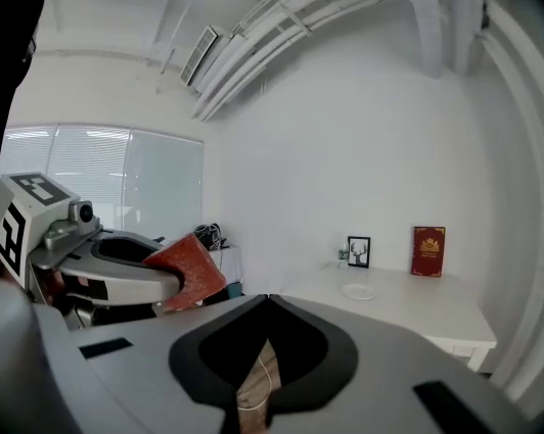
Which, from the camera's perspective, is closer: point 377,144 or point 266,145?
point 377,144

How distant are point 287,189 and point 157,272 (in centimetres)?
130.4

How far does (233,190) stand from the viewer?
1.953 meters

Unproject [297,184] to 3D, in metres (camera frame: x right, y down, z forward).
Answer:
(0.213, -0.279, 1.283)

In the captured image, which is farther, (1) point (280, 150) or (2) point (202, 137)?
(2) point (202, 137)

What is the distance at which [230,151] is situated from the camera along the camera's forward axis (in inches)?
79.78

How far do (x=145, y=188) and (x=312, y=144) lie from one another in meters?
1.971

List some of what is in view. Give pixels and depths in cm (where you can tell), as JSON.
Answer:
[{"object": "small white plate", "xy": [359, 291], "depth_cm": 59.1}, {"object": "red book", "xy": [426, 251]}, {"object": "white table", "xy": [434, 321]}]

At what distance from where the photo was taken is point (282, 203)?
4.566 feet

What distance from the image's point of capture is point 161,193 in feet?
5.672

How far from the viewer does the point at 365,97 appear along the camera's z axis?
2.773ft

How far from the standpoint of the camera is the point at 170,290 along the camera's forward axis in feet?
0.328

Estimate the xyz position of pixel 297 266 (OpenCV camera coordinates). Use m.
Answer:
(0.217, 0.425, 1.282)

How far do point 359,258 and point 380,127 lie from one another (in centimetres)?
89.6

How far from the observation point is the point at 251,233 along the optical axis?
1.701m

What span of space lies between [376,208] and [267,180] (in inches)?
40.23

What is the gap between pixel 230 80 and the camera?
54.89 inches

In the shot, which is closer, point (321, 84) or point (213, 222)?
point (321, 84)
